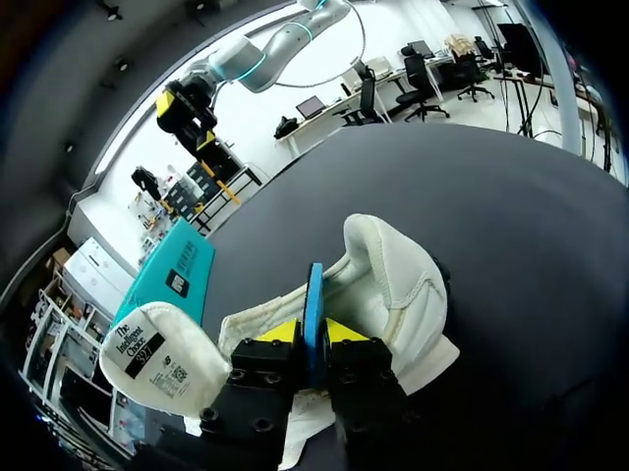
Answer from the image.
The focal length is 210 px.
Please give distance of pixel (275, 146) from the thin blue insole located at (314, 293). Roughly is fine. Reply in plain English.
Close to 3.07 m.

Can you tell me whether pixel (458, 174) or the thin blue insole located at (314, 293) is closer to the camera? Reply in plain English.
The thin blue insole located at (314, 293) is nearer the lens.

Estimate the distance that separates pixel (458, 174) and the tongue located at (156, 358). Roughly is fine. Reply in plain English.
approx 0.38 m

